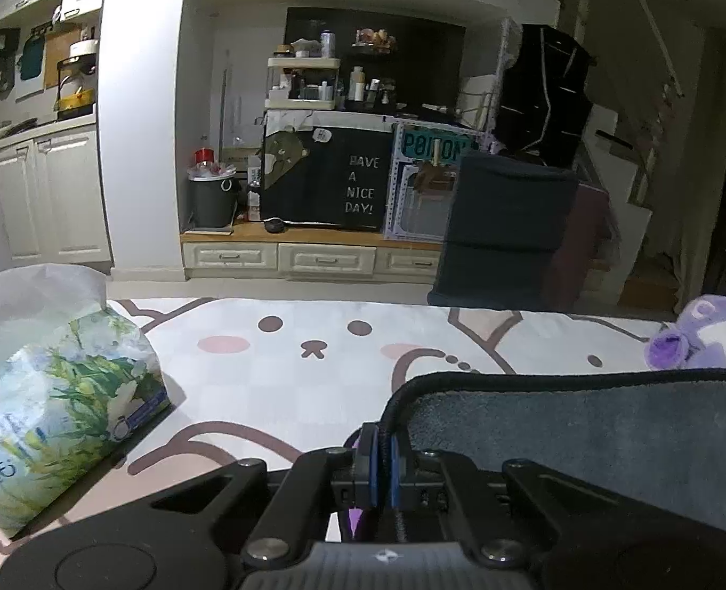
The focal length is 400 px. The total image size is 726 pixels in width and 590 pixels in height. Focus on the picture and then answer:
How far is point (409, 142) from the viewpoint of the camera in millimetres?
1735

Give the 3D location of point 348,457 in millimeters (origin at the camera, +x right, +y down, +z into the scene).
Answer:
(-4, 45, 104)

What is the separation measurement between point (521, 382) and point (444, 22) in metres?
2.244

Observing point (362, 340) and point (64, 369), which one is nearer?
point (64, 369)

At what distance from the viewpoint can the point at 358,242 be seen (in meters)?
1.943

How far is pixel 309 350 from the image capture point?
353 millimetres

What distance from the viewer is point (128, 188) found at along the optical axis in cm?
167.3

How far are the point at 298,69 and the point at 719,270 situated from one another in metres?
2.960

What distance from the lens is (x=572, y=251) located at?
174.1 cm

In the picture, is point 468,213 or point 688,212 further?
point 688,212

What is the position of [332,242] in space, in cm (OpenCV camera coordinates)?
(-14.7, -25.4, 192.5)

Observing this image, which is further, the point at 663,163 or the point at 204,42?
the point at 663,163

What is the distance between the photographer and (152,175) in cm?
166.1

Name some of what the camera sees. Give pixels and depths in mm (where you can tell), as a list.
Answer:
- cartoon-bear cloth (307, 346): 357 mm
- towel (573, 431)
- tissue pack (51, 405): 177 mm
- dark chair (504, 234): 1045 mm

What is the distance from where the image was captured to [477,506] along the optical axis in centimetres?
6.9

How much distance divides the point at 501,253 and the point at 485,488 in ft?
3.533

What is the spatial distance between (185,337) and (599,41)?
7.269 ft

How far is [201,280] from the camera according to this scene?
194.0 cm
